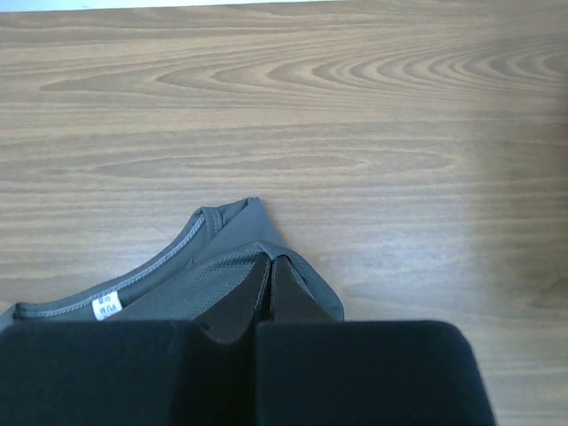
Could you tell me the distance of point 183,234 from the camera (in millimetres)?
257

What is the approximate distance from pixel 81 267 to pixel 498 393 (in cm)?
31.7

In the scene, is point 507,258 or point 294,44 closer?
point 507,258

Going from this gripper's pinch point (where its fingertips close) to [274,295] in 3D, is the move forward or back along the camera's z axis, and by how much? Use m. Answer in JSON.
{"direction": "back", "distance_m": 0.053}

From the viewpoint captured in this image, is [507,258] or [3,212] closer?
[507,258]

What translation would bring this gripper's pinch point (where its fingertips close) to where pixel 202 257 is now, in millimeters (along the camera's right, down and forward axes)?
(-54, 11, 100)

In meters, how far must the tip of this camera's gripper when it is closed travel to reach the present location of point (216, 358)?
0.104

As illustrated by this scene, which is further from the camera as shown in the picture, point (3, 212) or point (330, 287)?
point (3, 212)

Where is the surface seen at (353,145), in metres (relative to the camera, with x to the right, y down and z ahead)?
(0.052, -0.053, 0.267)

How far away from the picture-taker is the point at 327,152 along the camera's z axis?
268 millimetres

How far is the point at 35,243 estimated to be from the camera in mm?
269

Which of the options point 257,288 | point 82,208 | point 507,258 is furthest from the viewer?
point 82,208

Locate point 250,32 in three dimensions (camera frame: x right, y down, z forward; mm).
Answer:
(-29, -150, 284)

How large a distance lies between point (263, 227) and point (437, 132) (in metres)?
0.151

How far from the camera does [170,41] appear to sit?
0.939 feet

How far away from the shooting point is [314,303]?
0.296 feet

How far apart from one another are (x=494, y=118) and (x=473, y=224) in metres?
0.084

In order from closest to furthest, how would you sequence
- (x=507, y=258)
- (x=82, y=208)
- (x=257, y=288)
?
(x=257, y=288) < (x=507, y=258) < (x=82, y=208)

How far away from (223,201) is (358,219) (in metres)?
0.103

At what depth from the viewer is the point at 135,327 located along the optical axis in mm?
34

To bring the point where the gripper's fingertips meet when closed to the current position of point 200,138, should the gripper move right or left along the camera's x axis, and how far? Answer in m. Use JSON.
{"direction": "left", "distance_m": 0.062}

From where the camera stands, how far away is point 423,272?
25.2 centimetres

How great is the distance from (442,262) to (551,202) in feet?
0.305

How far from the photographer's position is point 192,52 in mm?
284

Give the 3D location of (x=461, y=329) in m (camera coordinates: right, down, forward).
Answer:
(0.125, 0.082, 0.246)

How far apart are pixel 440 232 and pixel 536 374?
4.58 inches

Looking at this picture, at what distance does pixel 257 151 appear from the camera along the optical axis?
27.0 centimetres
